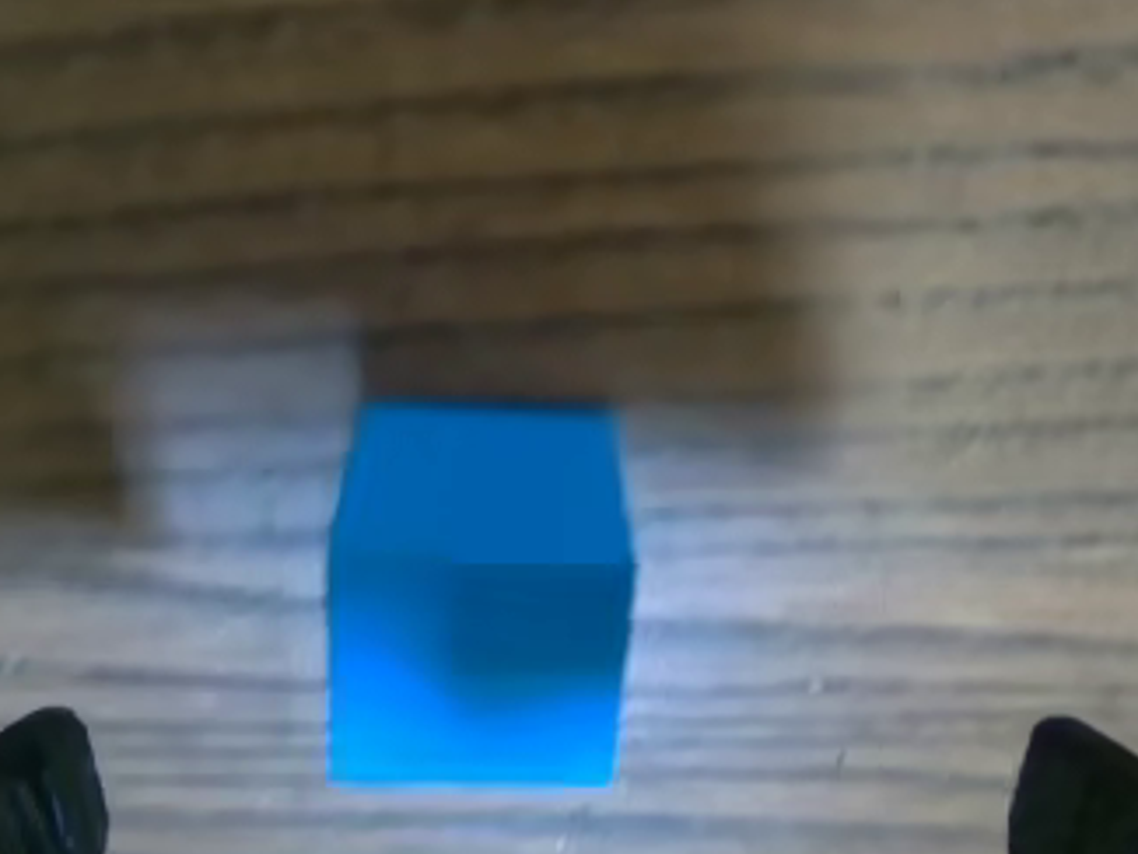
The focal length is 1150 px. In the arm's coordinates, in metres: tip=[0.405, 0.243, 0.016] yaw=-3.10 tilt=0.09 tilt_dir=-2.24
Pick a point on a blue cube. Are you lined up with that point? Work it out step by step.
Blue cube: pixel (481, 593)
Spot straight below the gripper: (559, 737)
Offset right in the picture ≈ -0.006 m
Offset up in the picture ≈ 0.014 m
Picture right, in the arm's axes = (cos(yaw), sin(yaw)) = (cos(-3.10), sin(-3.10)) = (-0.999, -0.042)
Picture up, in the arm's axes = (-sin(yaw), cos(yaw)) = (0.042, -0.999)
Move = offset right × picture right + offset up × picture up = -0.006 × (-0.999, -0.042) + 0.014 × (0.042, -0.999) = (0.007, -0.014) m
Goal = tip + move = (0.405, 0.243) + (0.007, -0.014) = (0.412, 0.229) m
Distance to move = √(0.007² + (-0.014)²) = 0.016 m
Lined up (within 0.02 m)? 0.016 < 0.02, so yes
